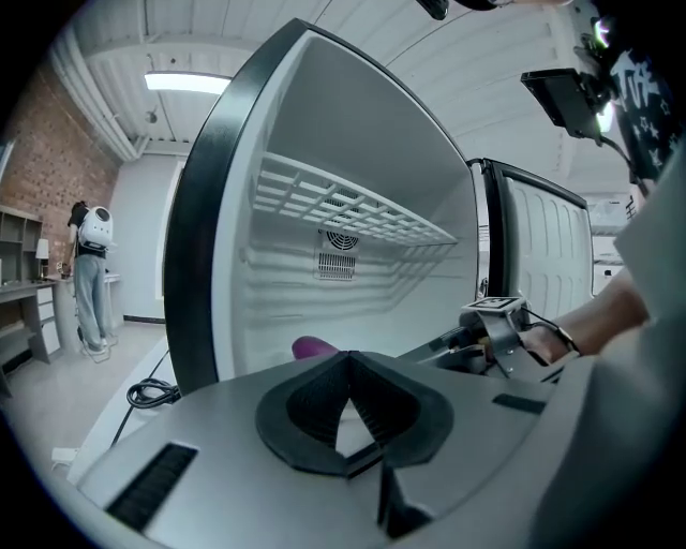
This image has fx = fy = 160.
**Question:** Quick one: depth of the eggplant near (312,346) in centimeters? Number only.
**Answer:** 22.5

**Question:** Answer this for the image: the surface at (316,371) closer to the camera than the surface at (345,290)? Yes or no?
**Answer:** Yes.

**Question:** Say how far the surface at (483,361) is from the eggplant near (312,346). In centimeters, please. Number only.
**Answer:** 21.7

